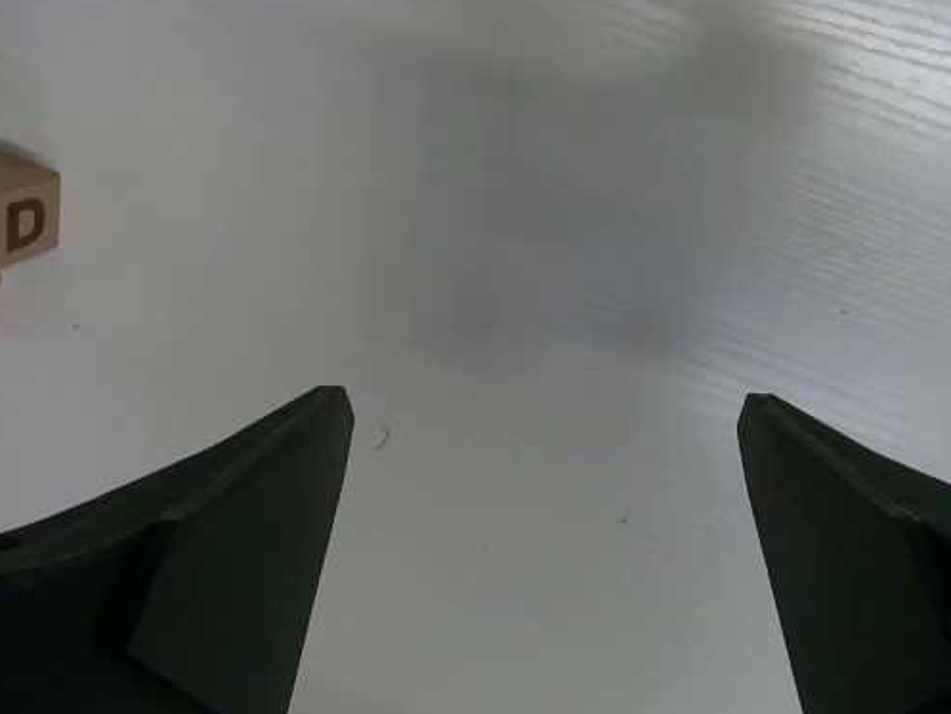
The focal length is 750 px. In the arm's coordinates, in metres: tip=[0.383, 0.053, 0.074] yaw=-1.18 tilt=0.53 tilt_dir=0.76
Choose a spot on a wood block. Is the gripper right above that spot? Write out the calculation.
Wood block: at (23, 189)
Where the gripper would land: (600, 272)
Offset right in the image ≈ -0.191 m
Offset up in the image ≈ 0.020 m
Image right, in the arm's axes = (cos(yaw), sin(yaw)) = (cos(-1.18), sin(-1.18)) = (0.381, -0.925)
Image up, in the arm's axes = (-sin(yaw), cos(yaw)) = (0.925, 0.381)
Move = offset right × image right + offset up × image up = -0.191 × (0.381, -0.925) + 0.020 × (0.925, 0.381) = (-0.054, 0.184) m
New position = tip + move = (0.383, 0.053) + (-0.054, 0.184) = (0.329, 0.237) m
Distance to move = √((-0.054)² + 0.184²) = 0.192 m
Lined up (within 0.02 m)? 0.192 ≥ 0.02, so no
